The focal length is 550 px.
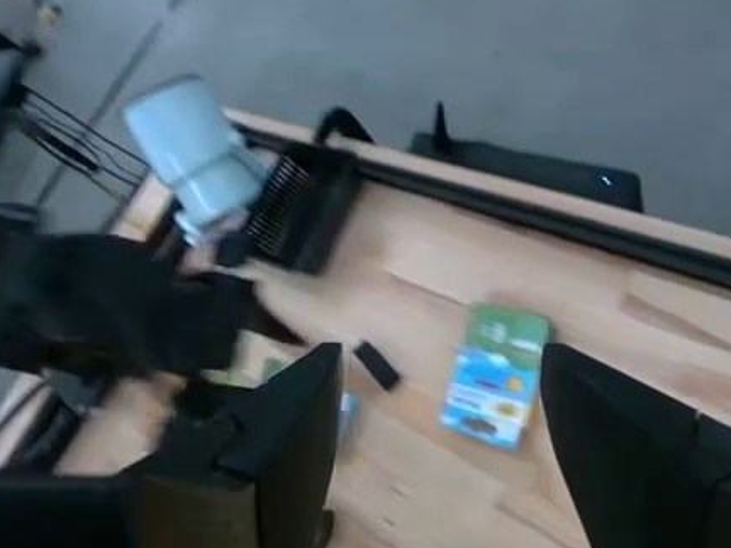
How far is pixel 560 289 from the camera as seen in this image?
1.668 feet

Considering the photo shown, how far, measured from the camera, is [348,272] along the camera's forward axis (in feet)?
2.083

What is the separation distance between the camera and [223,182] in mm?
646

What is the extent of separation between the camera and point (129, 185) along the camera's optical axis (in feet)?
6.195

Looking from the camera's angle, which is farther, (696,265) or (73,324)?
(696,265)

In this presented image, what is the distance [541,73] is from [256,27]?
1412 millimetres

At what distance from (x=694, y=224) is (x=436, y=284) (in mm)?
995

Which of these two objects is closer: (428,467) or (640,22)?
(428,467)

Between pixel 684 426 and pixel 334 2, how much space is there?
2.510 m

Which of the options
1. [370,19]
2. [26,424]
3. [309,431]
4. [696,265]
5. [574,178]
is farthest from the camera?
[370,19]

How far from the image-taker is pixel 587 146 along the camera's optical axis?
1477 millimetres

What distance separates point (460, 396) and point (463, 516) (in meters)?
0.102

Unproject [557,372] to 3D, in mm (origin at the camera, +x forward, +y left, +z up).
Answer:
(94, -33, -17)

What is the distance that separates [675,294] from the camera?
0.459 meters

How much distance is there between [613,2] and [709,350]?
156.4 centimetres

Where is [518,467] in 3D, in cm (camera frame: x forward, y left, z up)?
(46.7, -13.1, -16.6)

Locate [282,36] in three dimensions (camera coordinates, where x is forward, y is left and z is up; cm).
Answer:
(236.3, 35.4, 101.7)

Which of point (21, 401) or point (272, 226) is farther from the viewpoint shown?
point (21, 401)

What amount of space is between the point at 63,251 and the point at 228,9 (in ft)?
8.926

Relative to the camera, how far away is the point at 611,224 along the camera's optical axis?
497 millimetres

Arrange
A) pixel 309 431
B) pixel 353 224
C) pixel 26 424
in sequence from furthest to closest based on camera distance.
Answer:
1. pixel 26 424
2. pixel 353 224
3. pixel 309 431

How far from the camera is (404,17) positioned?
80.54 inches

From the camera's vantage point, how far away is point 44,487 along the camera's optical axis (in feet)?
0.120
